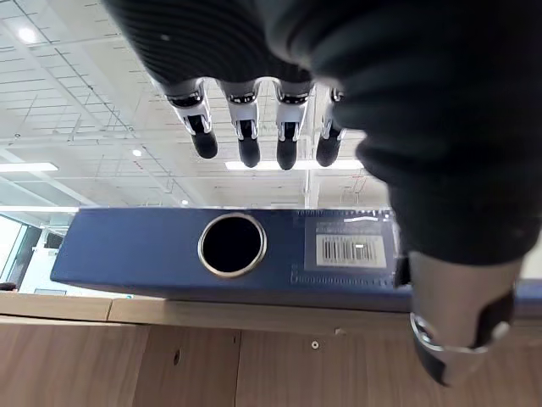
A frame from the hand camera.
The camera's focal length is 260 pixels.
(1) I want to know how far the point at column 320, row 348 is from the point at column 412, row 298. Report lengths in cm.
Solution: 34.7cm.
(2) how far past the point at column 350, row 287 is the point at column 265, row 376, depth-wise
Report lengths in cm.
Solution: 27.8cm.
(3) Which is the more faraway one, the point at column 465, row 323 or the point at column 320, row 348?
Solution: The point at column 320, row 348.
